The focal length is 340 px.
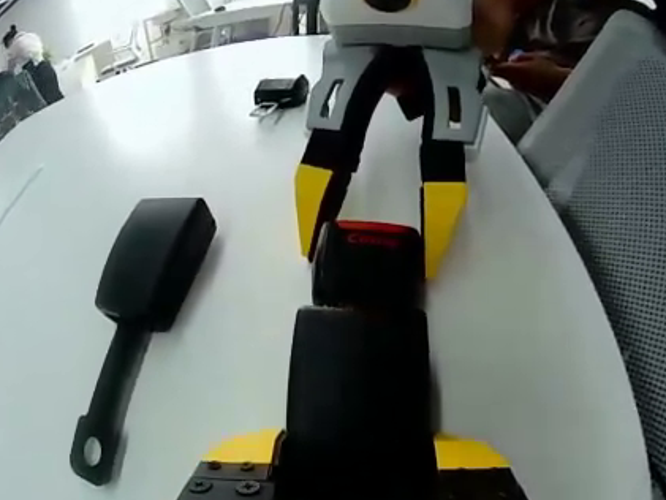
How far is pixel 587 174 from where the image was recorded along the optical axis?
20.5cm

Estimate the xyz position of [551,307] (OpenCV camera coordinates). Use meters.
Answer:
(0.118, 0.029, 0.152)

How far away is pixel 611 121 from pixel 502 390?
0.22m

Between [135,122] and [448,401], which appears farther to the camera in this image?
[135,122]

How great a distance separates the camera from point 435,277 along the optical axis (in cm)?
17.0

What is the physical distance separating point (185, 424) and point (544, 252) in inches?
8.61

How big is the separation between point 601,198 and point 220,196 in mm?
279

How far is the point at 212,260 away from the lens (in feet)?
0.60

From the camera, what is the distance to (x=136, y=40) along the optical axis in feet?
10.41

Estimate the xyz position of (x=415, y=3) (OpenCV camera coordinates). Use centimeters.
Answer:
(3.7, -12.0, 12.6)

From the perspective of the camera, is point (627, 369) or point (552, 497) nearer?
point (552, 497)

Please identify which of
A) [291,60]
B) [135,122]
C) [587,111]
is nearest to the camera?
[587,111]

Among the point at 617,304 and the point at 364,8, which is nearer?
the point at 364,8

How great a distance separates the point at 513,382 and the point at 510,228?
104 mm

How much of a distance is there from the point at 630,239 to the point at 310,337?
0.22 m

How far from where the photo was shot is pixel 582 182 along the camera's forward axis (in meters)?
0.21

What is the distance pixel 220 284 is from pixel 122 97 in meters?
0.49

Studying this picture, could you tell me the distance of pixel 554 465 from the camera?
98mm

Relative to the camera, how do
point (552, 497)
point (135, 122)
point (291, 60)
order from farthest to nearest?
point (291, 60)
point (135, 122)
point (552, 497)

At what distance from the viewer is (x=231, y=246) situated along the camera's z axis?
191mm

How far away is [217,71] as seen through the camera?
0.45 metres

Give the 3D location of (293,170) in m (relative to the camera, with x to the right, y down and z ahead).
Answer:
(-0.029, -0.059, 0.240)

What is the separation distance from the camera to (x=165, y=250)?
0.502 feet
